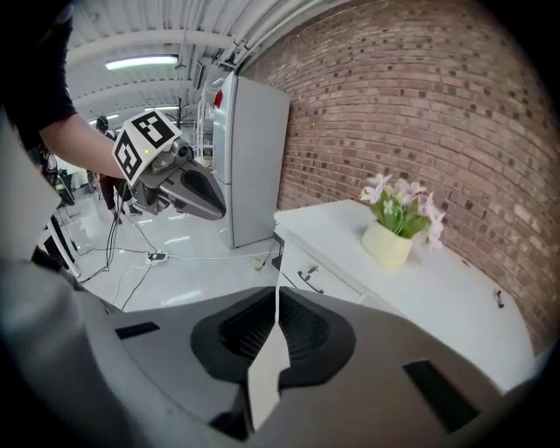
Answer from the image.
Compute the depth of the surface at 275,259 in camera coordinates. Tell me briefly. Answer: Depth: 129.1 centimeters.
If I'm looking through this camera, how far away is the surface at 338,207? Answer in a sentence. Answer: It's roughly 61.6 centimeters from the lens.
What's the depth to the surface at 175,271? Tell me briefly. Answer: Looks like 96.8 centimeters.
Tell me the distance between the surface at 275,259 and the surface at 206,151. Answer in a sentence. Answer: It's about 207.3 centimeters.
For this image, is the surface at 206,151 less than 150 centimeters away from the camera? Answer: no
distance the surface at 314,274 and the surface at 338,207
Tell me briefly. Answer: About 35.7 centimeters, straight-line.
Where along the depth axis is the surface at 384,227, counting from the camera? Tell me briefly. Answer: Roughly 27.0 centimeters.
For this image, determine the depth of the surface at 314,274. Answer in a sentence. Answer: The camera is 41.8 centimeters from the surface at 314,274.
